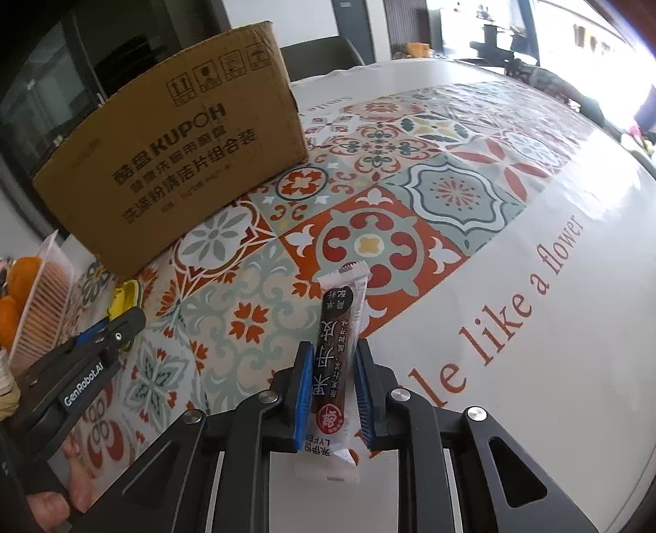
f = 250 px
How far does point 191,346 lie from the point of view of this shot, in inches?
5.8 in
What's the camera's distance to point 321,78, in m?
0.467 m
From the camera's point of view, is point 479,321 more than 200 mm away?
No
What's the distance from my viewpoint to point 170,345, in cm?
15.1 cm
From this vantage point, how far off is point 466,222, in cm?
16.2 cm
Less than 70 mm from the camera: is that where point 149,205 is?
No
